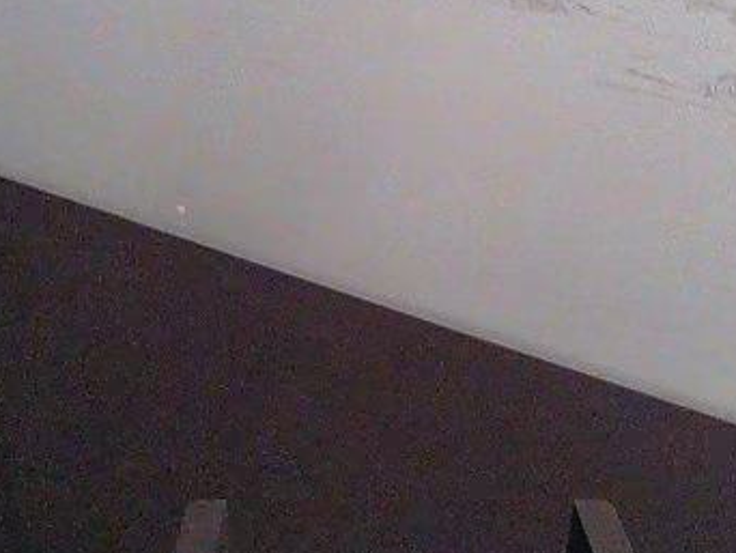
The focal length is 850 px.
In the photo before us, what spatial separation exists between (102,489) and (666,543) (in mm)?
220

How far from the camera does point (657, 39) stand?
1.084ft

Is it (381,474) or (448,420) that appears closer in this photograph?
(381,474)

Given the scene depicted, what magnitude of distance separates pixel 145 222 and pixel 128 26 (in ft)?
0.34

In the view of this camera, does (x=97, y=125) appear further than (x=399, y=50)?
Yes

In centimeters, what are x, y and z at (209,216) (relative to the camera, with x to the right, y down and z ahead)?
(-8.1, -3.1, 43.1)

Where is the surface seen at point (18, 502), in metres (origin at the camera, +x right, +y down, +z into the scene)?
(-0.121, 0.078, 0.292)

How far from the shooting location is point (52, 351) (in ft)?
1.15

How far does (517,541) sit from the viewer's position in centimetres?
32.5

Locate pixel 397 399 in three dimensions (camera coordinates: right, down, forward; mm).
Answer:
(13, 53, 370)

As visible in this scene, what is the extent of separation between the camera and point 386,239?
0.41m

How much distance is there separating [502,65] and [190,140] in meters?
0.16

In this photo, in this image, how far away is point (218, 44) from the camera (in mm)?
380

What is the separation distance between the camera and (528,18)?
0.34 meters

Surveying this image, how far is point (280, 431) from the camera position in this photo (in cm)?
34.2

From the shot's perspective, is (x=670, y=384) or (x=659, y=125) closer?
(x=659, y=125)

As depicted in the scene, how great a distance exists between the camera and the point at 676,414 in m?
0.40

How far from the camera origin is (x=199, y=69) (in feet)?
1.28

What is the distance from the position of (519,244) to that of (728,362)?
113 mm

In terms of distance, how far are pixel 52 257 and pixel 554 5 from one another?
251 mm

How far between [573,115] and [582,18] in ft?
0.13

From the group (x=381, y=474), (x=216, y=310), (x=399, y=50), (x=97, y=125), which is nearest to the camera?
(x=381, y=474)

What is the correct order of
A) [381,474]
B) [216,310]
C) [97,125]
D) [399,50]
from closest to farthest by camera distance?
[381,474], [399,50], [216,310], [97,125]
